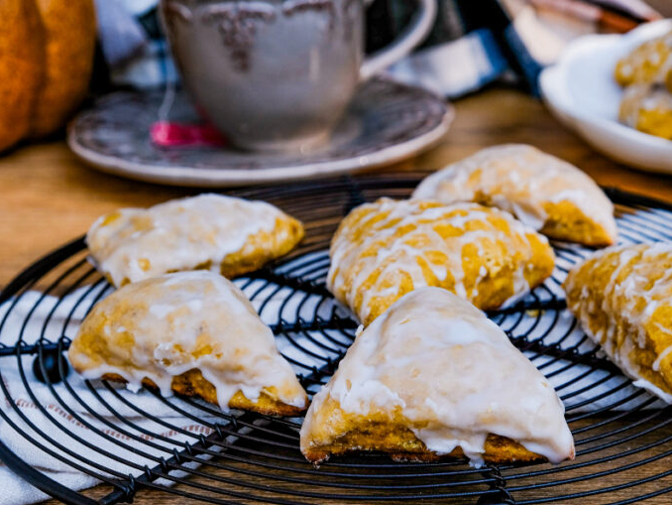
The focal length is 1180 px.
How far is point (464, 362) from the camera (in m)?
0.31
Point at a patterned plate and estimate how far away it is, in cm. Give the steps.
Position in the image: (348, 149)
Edge pixels: (70, 149), (448, 127)
Span in pixels = sqrt((448 - 70)**2 + (149 - 127)**2) = 379 px
Actual span ~ 16.3 cm
Distance = focal length * actual span / span in pixels = 1180 * 16.3 / 379 = 50.7 cm
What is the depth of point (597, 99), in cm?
54.6
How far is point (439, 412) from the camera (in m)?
0.31
